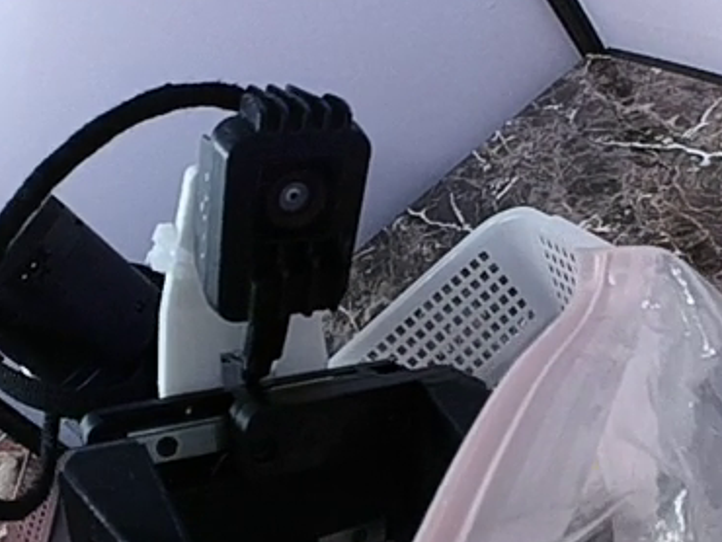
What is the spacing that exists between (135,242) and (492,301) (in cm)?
50.7

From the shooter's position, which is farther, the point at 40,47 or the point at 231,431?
the point at 40,47

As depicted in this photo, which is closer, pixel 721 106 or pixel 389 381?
pixel 389 381

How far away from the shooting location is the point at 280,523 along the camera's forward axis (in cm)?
17.8

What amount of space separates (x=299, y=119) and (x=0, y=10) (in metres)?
0.751

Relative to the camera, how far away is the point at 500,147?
0.849 meters

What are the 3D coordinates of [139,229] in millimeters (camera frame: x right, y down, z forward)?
(-291, -59, 849)

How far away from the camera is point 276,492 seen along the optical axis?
17.8cm

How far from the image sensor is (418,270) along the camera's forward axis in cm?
77.5

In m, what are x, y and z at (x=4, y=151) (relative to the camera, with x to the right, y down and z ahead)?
(-0.448, -0.163, 0.761)

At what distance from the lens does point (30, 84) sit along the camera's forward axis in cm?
74.3

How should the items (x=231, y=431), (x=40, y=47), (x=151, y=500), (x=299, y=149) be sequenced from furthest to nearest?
(x=40, y=47)
(x=231, y=431)
(x=299, y=149)
(x=151, y=500)

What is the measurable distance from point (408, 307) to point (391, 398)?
372 millimetres

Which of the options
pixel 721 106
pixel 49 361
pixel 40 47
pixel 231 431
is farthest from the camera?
pixel 40 47

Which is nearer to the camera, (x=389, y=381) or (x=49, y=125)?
(x=389, y=381)

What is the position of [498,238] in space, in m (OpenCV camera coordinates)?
(0.114, -0.028, 0.551)

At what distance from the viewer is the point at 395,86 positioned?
2.889ft

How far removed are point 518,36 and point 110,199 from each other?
60.2cm

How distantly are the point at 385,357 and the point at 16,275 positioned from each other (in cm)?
39.1

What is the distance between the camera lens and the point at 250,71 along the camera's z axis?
823 mm

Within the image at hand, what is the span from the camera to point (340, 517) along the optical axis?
0.609 feet

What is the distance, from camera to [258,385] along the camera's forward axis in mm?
176

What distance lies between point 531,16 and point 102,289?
84.2cm
